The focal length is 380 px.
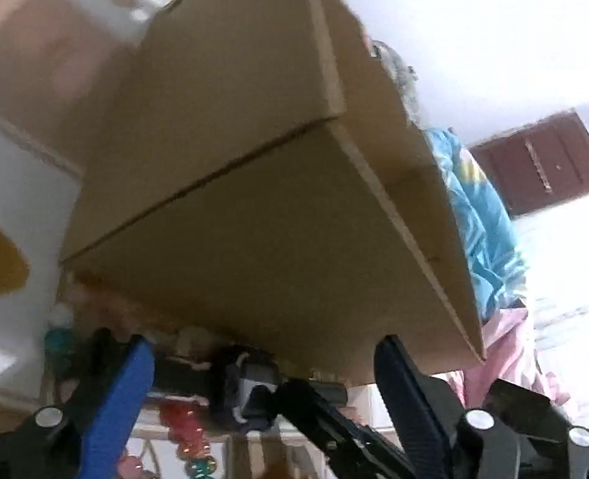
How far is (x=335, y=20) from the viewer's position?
26.3cm

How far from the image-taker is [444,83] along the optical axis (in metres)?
2.449

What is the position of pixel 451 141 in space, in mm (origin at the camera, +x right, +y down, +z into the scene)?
(468, -289, 1039)

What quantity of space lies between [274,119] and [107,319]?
94 millimetres

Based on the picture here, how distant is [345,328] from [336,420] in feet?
0.156

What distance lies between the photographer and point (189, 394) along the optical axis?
5.68 inches

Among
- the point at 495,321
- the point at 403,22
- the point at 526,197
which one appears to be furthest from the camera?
the point at 526,197

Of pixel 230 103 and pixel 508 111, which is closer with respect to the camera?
pixel 230 103

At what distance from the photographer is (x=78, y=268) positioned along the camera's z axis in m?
0.115

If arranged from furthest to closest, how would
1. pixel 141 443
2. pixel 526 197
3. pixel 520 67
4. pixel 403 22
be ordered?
pixel 526 197, pixel 520 67, pixel 403 22, pixel 141 443

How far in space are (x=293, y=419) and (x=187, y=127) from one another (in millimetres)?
152

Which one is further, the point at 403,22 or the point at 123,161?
the point at 403,22

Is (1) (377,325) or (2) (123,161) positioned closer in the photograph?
(2) (123,161)

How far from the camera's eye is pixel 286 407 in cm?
18.5

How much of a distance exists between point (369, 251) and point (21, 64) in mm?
148

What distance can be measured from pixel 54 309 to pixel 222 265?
59 mm

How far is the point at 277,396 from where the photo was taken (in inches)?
7.30

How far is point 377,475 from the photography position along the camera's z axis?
0.153m

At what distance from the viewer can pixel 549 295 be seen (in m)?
2.232

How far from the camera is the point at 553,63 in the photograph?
88.17 inches

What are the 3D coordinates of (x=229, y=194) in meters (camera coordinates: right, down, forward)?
(-0.016, -0.011, 0.093)

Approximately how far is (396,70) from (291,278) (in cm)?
97.7

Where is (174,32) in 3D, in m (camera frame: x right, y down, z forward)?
(-0.056, -0.102, 0.161)
